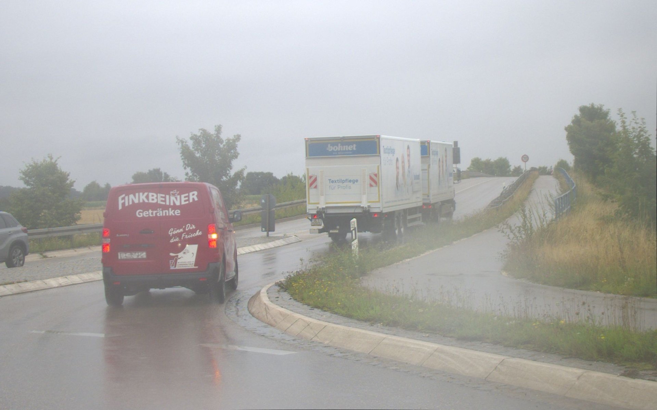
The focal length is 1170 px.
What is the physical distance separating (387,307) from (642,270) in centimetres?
420

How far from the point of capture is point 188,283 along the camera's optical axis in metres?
17.4

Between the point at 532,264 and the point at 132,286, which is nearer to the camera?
the point at 132,286

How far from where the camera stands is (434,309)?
44.6 feet

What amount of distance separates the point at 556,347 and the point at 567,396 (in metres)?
1.14

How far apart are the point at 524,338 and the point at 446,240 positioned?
881 inches

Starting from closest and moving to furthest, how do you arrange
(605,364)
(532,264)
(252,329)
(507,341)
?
(605,364) < (507,341) < (252,329) < (532,264)

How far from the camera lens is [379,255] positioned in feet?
70.7

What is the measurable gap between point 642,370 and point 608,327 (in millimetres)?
1313

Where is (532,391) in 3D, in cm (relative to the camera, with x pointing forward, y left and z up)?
(902, -158, -146)

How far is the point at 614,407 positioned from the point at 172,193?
1031 cm

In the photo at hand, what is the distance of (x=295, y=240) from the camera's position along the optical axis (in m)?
39.7

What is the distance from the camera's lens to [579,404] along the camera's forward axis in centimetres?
854

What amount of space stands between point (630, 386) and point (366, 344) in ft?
12.5

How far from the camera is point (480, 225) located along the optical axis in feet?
135

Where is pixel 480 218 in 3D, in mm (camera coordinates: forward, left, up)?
(43024, -5648, -638)

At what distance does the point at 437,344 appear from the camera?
36.9 ft

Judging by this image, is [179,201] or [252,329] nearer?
[252,329]

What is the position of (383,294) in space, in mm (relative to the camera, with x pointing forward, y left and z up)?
(15805, -770, -1254)

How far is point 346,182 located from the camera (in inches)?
1494

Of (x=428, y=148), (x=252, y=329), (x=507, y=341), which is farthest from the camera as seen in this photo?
(x=428, y=148)

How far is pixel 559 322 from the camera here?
432 inches
